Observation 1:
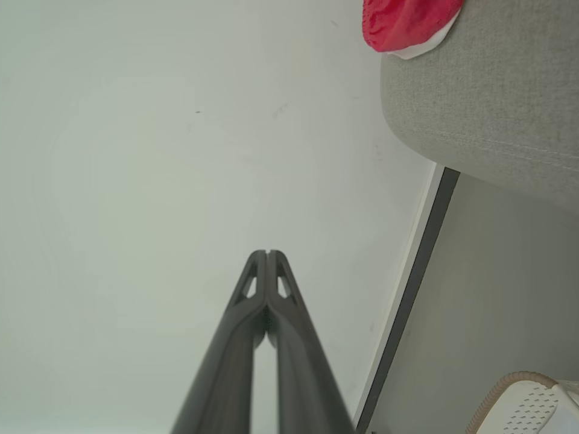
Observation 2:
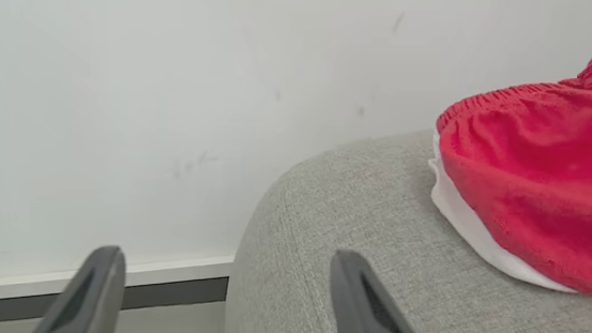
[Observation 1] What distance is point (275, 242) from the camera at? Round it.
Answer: ~70 cm.
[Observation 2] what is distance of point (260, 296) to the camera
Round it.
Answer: ~28 cm.
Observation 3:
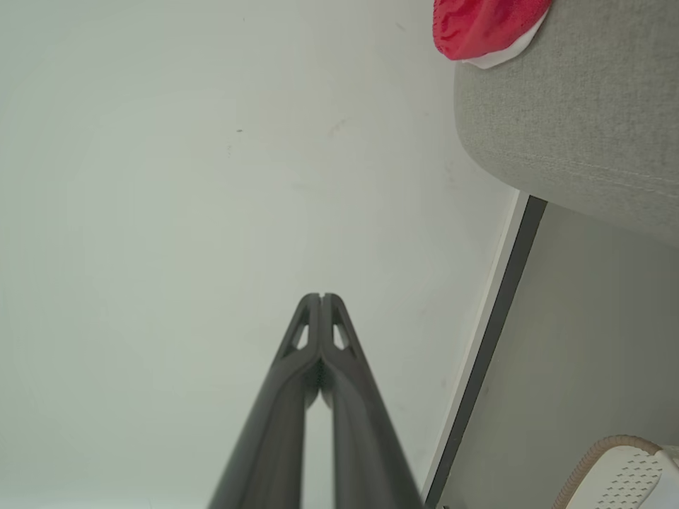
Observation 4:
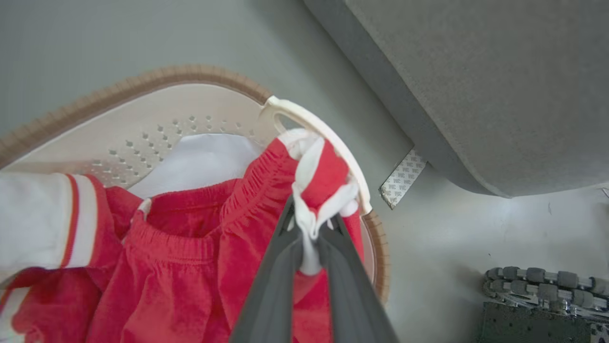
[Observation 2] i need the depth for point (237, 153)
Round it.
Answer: ~60 cm.
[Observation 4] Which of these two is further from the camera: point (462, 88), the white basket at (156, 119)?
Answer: Point (462, 88).
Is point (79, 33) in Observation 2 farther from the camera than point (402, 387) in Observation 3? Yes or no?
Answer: No.
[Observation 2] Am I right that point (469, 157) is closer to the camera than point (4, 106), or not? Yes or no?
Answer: Yes.
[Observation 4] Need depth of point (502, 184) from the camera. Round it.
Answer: ~29 cm.
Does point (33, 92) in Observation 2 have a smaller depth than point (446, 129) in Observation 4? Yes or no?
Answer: No.
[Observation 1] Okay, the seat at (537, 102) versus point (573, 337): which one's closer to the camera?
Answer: The seat at (537, 102).
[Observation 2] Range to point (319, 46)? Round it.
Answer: ~56 cm.
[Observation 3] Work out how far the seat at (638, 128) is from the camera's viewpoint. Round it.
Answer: ~18 cm.
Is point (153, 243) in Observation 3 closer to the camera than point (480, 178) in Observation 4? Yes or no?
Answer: No.
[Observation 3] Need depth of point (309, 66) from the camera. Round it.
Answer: ~58 cm.
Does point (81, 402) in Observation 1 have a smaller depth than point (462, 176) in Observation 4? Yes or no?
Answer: No.
